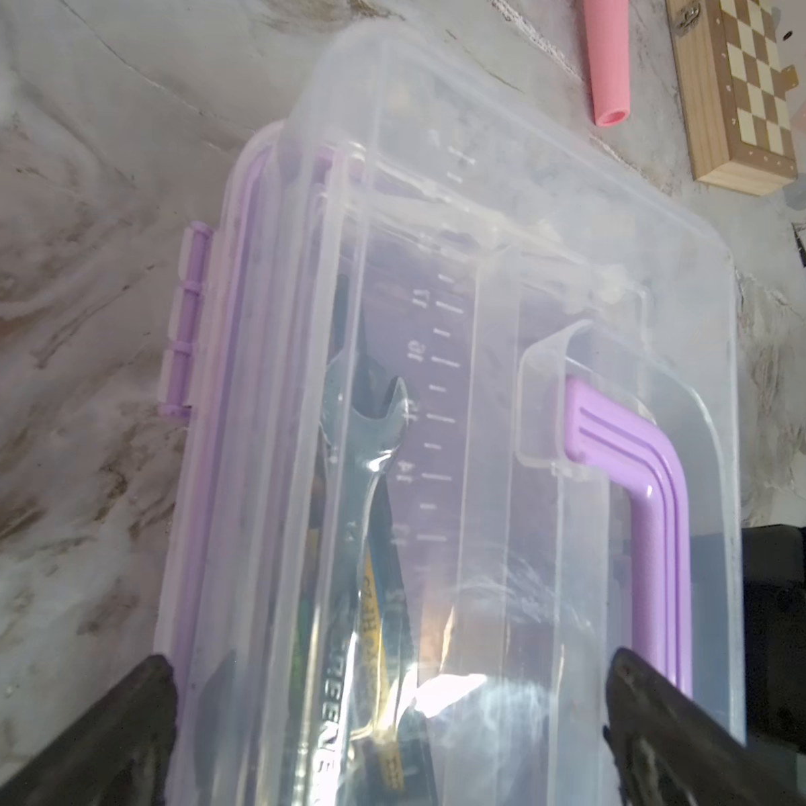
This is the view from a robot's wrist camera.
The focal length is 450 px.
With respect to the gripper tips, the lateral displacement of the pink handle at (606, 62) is 5.7 inches right.
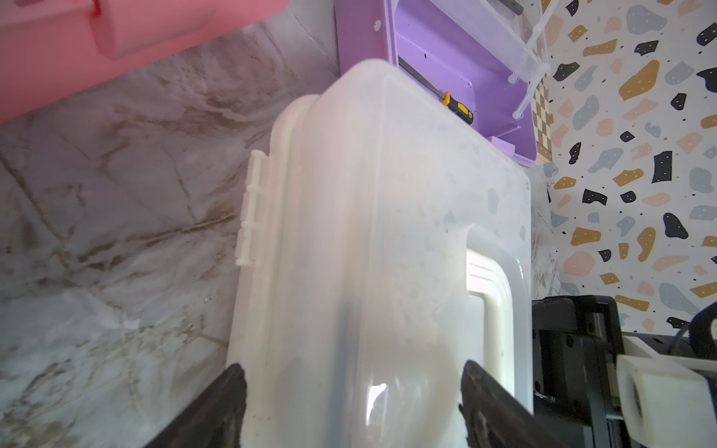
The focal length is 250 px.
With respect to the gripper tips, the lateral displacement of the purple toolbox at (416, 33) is 2.9 inches right.
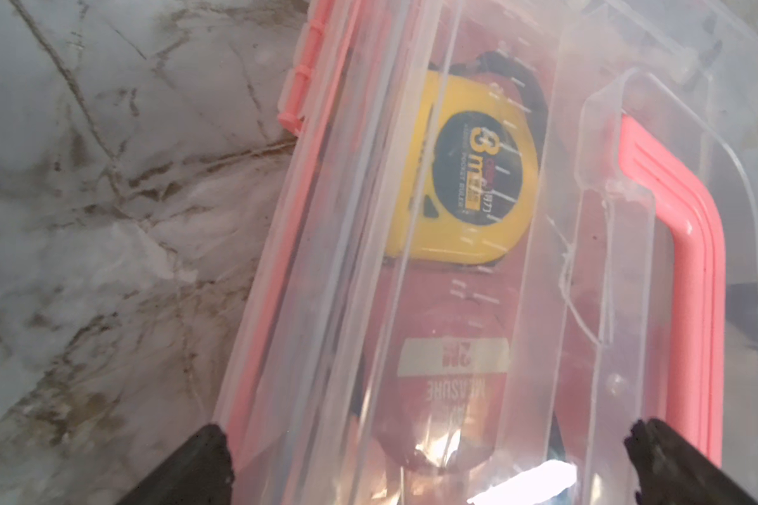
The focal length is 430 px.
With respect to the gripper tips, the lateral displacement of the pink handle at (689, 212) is 3.0 inches right.
